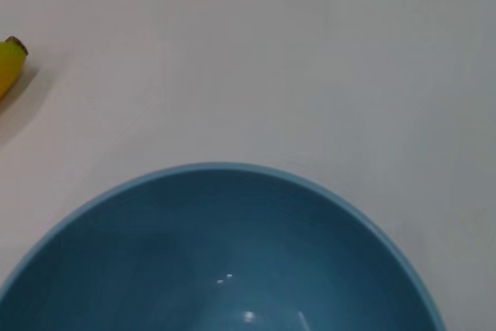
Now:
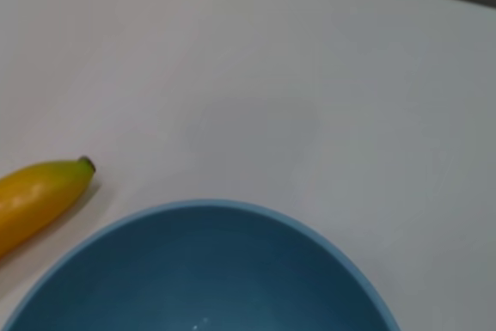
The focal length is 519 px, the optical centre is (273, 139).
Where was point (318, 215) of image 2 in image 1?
[290, 94]
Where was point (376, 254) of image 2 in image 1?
[355, 134]
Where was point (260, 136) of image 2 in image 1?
[222, 7]
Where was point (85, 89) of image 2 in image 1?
out of view
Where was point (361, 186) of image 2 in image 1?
[339, 59]
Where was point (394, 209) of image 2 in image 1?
[377, 83]
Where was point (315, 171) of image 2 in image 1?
[287, 45]
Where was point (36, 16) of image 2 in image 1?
out of view
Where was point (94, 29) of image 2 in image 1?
out of view
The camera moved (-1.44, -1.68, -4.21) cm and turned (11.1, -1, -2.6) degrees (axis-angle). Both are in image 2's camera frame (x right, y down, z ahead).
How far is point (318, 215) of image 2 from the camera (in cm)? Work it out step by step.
Match in image 1: (290, 94)
Lens distortion: small
Without the rotation = (290, 94) rotated by (-11.1, 1, 2.6) degrees = (299, 196)
Shift in x = 299 - 318 = -19 px
Pixels from centre = 299 - 273 = 26 px
Depth = (focal length · move right - pixels from centre · move ahead) / shift = (519 · (-1.44) - 26 · (-4.21)) / (-19) = (-747.36 - (-109.46)) / (-19) = -637.9 / (-19) = 33.6 cm
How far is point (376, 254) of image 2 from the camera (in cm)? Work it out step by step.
Match in image 1: (355, 134)
Lens distortion: small
Without the rotation = (355, 134) rotated by (-11.1, 1, 2.6) degrees = (364, 240)
Shift in y = 240 - 254 = -14 px
Pixels from centre = 240 - 139 = 101 px
Depth = (focal length · move down - pixels from centre · move ahead) / shift = (519 · (-1.68) - 101 · (-4.21)) / (-14) = (-871.92 - (-425.21)) / (-14) = -446.71 / (-14) = 31.9 cm
